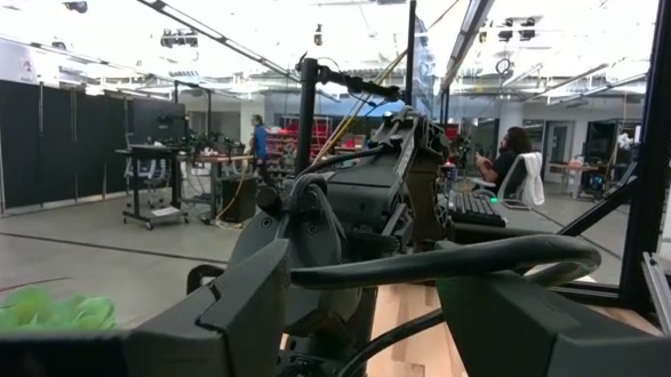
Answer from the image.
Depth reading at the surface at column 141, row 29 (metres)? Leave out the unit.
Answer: 5.07
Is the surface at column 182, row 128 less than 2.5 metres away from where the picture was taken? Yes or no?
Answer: no
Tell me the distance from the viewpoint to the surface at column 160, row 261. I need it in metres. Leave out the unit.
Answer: 3.05
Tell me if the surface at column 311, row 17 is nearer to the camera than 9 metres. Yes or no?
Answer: yes
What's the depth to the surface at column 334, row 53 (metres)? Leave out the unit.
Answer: 4.95
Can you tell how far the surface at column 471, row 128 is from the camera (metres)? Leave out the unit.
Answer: 4.90
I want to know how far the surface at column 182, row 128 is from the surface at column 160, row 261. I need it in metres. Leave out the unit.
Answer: 2.11
